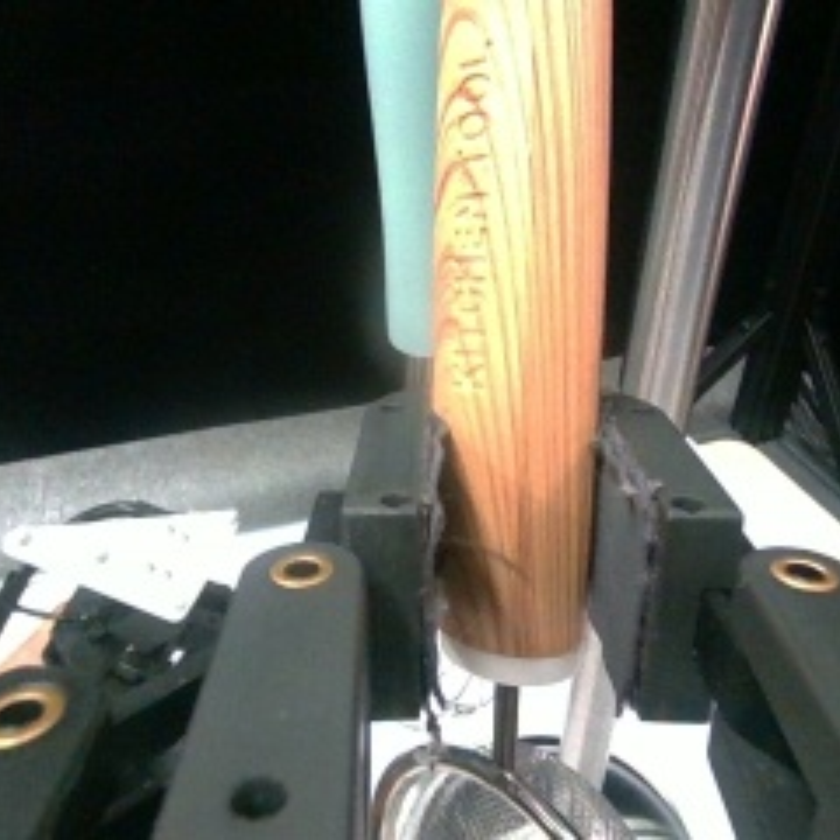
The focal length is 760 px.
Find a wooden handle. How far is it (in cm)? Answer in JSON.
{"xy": [523, 47], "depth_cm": 8.8}
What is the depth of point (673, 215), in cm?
15.9
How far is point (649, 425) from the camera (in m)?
0.095
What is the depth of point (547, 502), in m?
0.096
